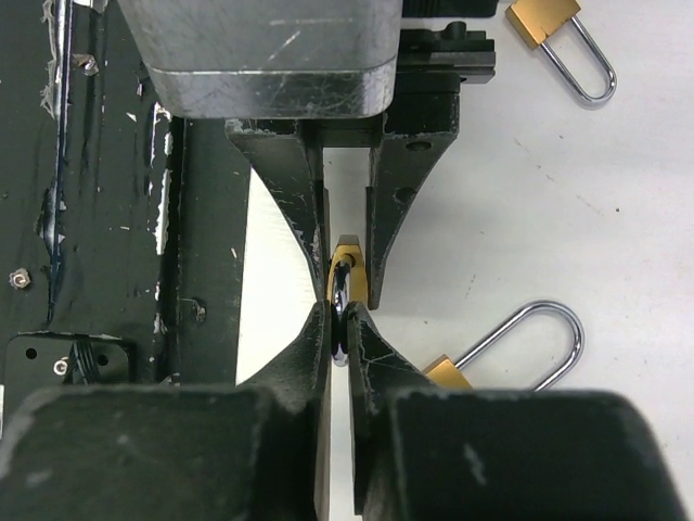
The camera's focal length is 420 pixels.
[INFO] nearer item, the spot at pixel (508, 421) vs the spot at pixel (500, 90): The spot at pixel (508, 421)
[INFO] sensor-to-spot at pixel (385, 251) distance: 17.7 cm
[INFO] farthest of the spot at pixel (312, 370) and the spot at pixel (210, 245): The spot at pixel (210, 245)
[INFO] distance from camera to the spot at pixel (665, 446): 24.5 cm
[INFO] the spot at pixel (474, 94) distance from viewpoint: 23.4 cm
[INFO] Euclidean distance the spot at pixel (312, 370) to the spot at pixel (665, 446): 26.4 cm
